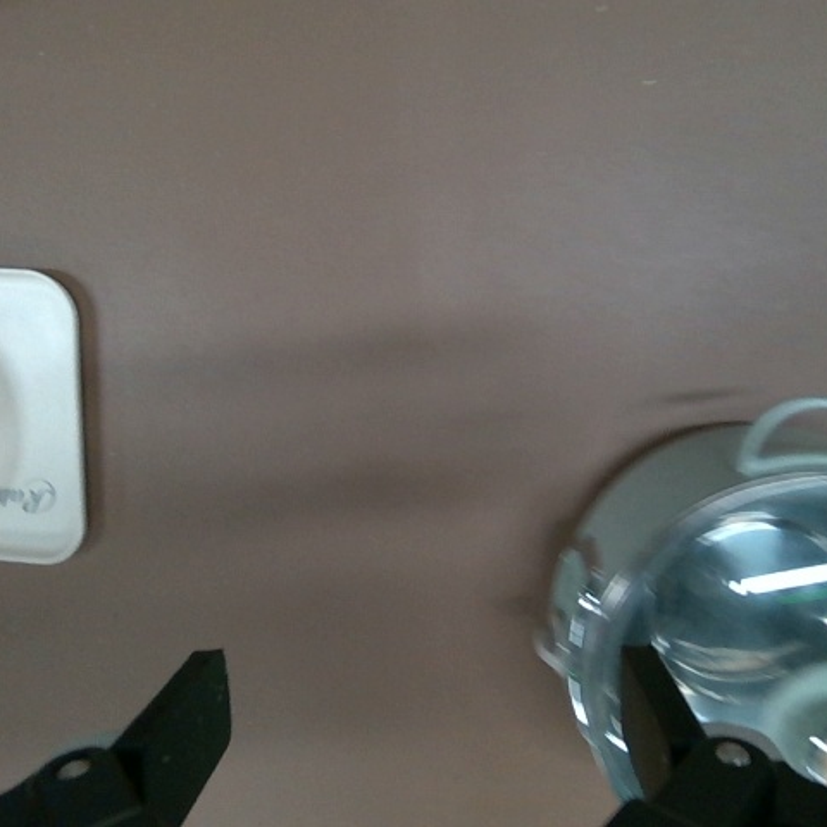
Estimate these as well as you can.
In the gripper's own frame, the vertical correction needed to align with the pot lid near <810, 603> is 9 centimeters down.
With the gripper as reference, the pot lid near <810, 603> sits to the right.
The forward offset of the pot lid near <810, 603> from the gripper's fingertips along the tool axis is 25 centimeters.
